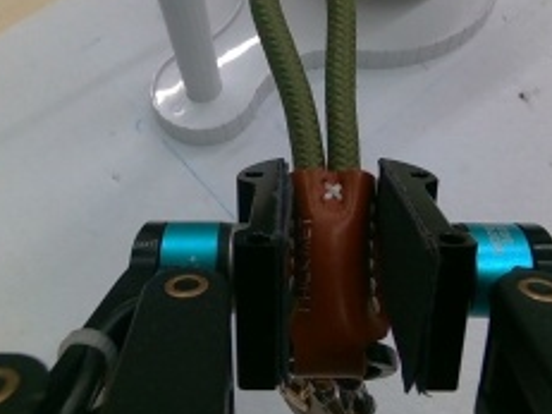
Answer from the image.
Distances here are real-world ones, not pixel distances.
Euclidean distance pixel [146, 329] to pixel [424, 403]: 20 cm
pixel [424, 403] vs pixel [543, 137] nearer: Pixel [424, 403]
camera depth of pixel [514, 384]: 7 cm
pixel [469, 49] range from camera: 30 cm
closer to viewer pixel [37, 118] vs pixel [146, 329]: Pixel [146, 329]
sensor-to-pixel [53, 288] distance: 26 cm
